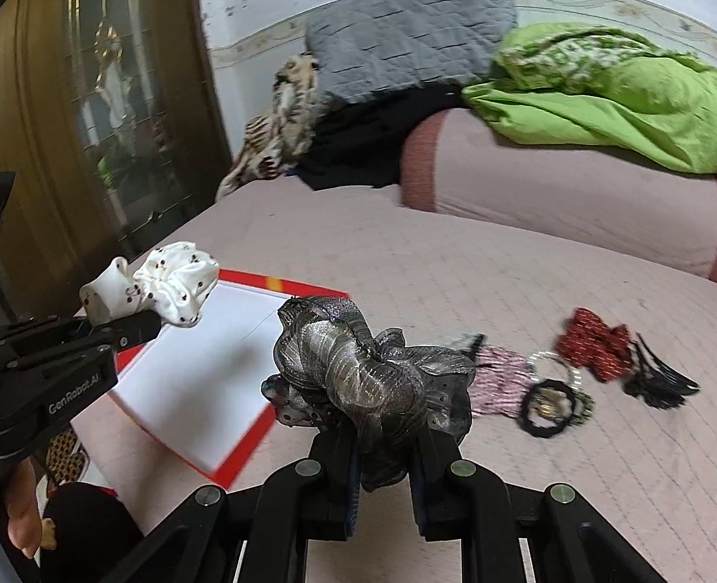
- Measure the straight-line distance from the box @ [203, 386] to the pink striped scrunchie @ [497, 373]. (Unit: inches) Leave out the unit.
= 12.4
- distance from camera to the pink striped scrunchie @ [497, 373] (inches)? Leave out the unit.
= 11.0
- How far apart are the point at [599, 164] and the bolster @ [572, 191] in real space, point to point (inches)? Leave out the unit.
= 3.3
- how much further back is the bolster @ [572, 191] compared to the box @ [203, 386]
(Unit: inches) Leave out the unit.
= 6.4
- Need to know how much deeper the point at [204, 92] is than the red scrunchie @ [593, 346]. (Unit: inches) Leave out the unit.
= 30.1
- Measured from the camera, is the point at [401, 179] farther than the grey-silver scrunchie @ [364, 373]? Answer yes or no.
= yes
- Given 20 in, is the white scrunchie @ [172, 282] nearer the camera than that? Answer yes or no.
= yes
